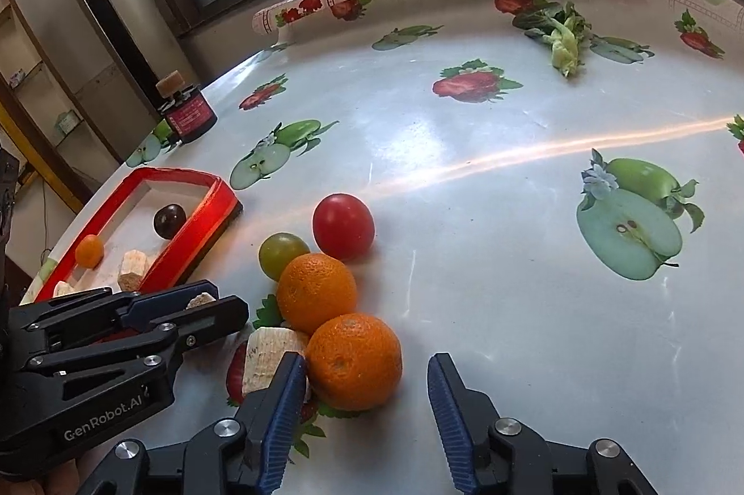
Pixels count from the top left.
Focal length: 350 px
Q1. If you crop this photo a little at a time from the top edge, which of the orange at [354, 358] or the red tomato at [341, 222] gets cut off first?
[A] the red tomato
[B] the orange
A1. [A]

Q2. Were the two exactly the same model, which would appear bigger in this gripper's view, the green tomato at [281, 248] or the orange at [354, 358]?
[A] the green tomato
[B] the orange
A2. [B]

